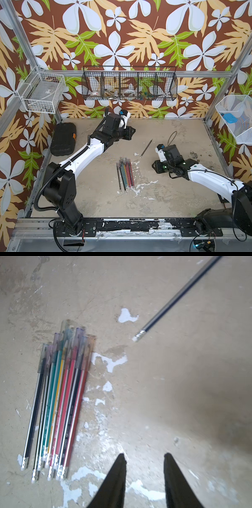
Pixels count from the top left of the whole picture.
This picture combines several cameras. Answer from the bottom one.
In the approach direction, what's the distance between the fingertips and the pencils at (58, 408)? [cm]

11.1 cm

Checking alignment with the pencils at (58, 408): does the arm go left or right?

Left

